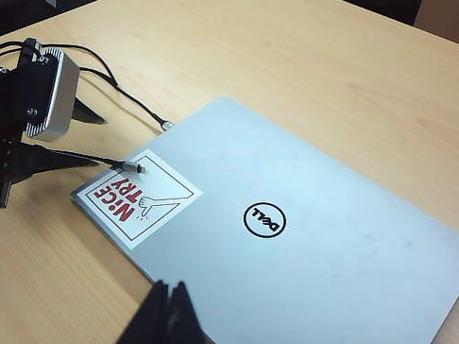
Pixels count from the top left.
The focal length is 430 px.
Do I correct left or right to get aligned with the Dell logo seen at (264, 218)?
right
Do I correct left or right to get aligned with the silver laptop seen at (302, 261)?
right
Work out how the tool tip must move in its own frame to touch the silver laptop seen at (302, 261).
The TCP reaches the silver laptop seen at (302, 261) after a tool-frame translation of 8.4 cm to the right, 21.0 cm down and 20.2 cm forward.
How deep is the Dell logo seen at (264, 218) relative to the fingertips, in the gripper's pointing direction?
The Dell logo seen at (264, 218) is 24.5 cm ahead.
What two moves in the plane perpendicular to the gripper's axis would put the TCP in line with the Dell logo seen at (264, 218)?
The in-plane displacement from the gripper axis to the Dell logo seen at (264, 218) amounts to 5.4 cm to the right and 20.2 cm down.
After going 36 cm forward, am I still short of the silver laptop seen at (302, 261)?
no
